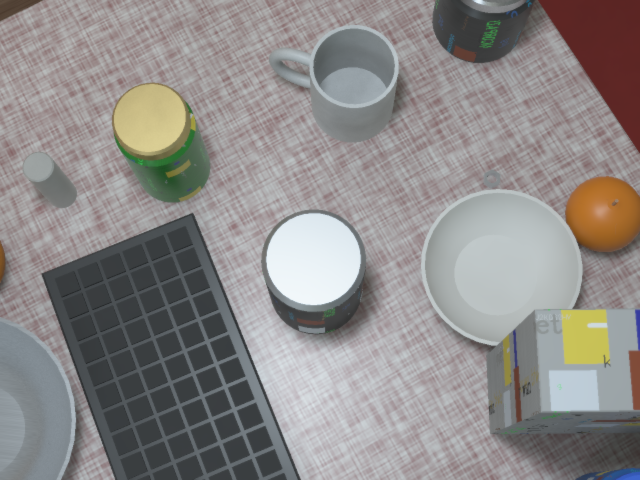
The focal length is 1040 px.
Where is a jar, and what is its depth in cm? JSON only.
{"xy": [161, 142], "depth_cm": 73.9}
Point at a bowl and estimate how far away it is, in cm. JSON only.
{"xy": [499, 263], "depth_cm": 83.3}
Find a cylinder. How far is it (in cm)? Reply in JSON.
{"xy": [49, 179], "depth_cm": 78.6}
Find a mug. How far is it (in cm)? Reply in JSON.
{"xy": [347, 79], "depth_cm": 87.3}
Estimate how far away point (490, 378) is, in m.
0.80
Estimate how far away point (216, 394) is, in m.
0.80
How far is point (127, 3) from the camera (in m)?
0.90
